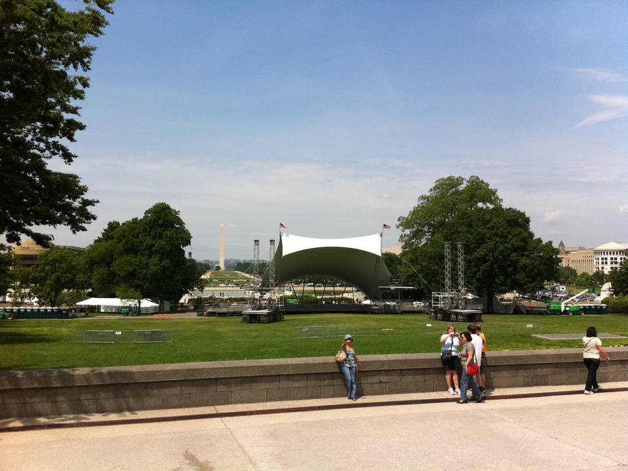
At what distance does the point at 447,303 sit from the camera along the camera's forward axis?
158 feet

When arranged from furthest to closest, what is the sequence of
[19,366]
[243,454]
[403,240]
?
[403,240]
[19,366]
[243,454]

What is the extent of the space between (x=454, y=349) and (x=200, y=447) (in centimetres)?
529

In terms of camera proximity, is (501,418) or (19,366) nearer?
(501,418)

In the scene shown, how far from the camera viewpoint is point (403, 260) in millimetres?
65312

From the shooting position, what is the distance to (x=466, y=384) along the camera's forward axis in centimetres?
1045

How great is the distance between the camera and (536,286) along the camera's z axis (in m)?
53.1

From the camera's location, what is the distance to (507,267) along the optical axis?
178ft

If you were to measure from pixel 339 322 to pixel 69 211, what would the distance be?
1011 inches

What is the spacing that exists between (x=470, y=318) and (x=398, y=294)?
22254 millimetres

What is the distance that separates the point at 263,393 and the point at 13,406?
12.8 ft

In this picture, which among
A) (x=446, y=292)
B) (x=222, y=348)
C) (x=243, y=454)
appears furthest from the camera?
(x=446, y=292)

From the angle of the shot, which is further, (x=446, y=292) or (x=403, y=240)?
(x=403, y=240)

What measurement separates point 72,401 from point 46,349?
10.2m

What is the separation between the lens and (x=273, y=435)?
8.38m

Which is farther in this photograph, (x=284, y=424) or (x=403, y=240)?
(x=403, y=240)

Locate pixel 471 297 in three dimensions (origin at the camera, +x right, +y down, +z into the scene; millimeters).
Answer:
(15467, 6078, 56562)

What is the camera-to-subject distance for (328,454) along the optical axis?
753cm

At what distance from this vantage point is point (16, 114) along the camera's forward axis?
11672 millimetres

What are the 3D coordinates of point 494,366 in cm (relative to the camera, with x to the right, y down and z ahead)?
(357, 260, 1141)

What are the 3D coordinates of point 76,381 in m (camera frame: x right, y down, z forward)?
(-3.71, 2.28, 8.98)

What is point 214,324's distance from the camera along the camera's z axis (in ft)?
131

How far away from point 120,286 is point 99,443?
5486 centimetres
